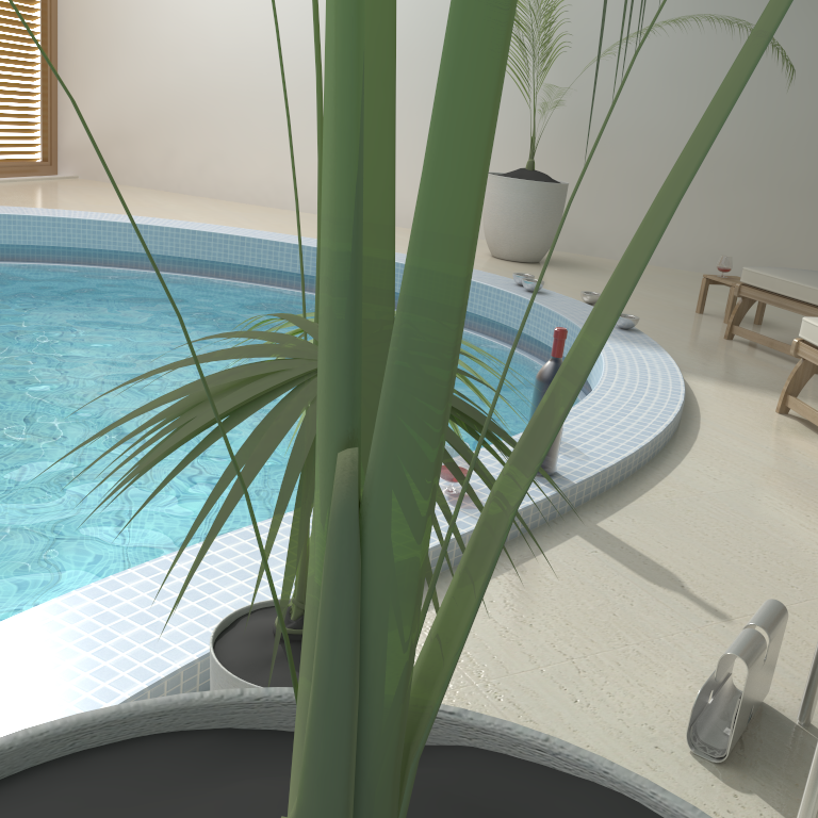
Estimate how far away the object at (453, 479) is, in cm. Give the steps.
Edges: (457, 459), (450, 503)
Physical size ≈ 11.9 cm
Apparent size = √((457 - 450)² + (503 - 459)²) = 45 px
Focal length ≈ 940 px
Distance = focal length · physical size / apparent size = 940 · 11.9 / 45 = 248.6 cm
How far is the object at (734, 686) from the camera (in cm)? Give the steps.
Edges: (785, 607), (695, 755)
Physical size ≈ 32.9 cm
Apparent size = √((785 - 695)² + (755 - 607)²) = 173 px
Distance = focal length · physical size / apparent size = 940 · 32.9 / 173 = 178.8 cm
